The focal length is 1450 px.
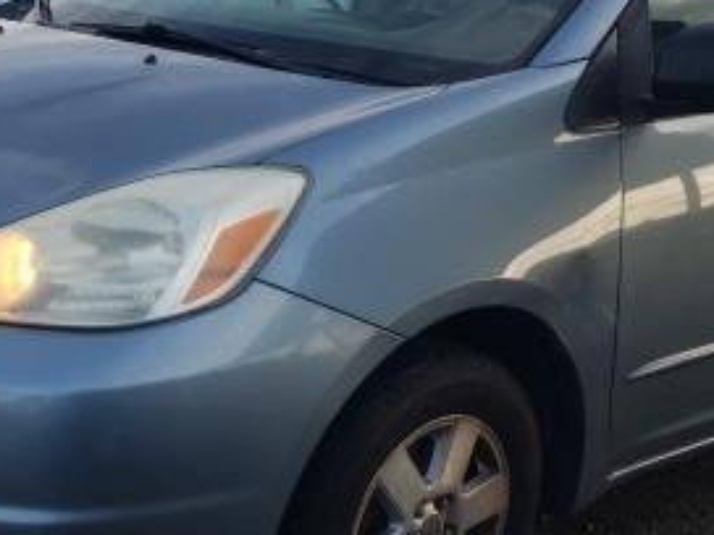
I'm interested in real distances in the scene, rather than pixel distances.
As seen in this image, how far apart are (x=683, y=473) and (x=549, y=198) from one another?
64.2 inches

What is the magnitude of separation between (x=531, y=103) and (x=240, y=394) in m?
0.89

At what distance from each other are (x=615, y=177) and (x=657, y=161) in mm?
142

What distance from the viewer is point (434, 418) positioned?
8.53 ft

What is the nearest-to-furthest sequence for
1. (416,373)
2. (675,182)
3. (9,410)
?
1. (9,410)
2. (416,373)
3. (675,182)

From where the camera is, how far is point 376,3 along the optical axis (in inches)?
125

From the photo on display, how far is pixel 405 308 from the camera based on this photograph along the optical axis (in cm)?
246

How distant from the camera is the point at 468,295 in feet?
8.47

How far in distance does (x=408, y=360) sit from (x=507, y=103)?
537 millimetres

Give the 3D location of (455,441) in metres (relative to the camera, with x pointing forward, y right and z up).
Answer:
(2.69, 0.18, -0.32)

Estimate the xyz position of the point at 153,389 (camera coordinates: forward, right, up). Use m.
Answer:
(2.18, -0.30, -0.18)

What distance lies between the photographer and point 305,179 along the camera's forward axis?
2424 millimetres

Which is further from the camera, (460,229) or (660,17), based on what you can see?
(660,17)

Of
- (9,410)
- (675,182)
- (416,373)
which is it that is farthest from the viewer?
(675,182)

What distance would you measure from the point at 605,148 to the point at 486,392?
1.84 feet

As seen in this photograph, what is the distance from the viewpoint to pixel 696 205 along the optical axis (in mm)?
3060

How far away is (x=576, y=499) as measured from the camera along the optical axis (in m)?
3.03

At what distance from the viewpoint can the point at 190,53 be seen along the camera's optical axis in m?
3.02

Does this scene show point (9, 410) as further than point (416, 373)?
No

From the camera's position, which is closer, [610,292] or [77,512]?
[77,512]

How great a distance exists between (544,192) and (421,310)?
0.41 m

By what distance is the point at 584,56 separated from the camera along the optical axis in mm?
2882

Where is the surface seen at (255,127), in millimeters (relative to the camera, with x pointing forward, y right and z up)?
(2561, -177, 245)
